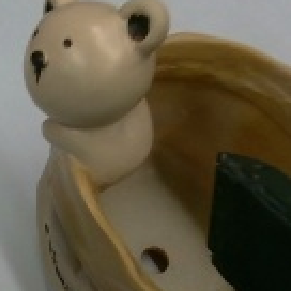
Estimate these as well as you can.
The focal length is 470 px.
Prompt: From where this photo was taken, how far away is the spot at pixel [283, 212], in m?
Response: Approximately 0.081 metres.

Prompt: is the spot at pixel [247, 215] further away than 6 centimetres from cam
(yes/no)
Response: Yes

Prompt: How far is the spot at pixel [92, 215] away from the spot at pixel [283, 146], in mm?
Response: Looks like 62 millimetres.

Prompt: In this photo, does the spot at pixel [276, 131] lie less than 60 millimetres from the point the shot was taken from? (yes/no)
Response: No

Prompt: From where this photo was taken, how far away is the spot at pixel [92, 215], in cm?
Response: Maybe 9.1 centimetres.

